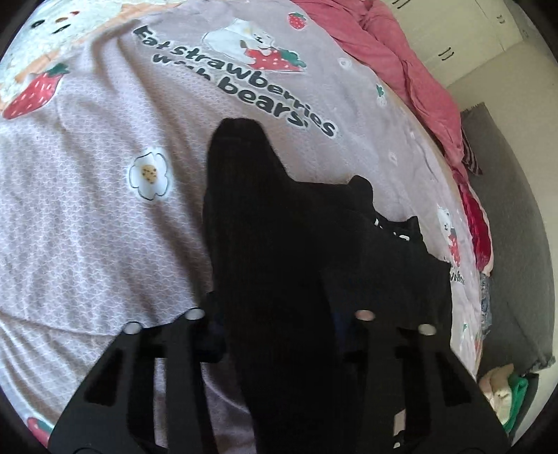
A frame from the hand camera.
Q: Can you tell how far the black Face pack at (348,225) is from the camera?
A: Black Face pack not found
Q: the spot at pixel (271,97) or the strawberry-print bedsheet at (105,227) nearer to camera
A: The strawberry-print bedsheet at (105,227)
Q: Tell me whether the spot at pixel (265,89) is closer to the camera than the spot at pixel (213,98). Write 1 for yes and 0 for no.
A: 0
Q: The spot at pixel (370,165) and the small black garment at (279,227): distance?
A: 20.0 cm
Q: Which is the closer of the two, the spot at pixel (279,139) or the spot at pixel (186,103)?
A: The spot at pixel (186,103)
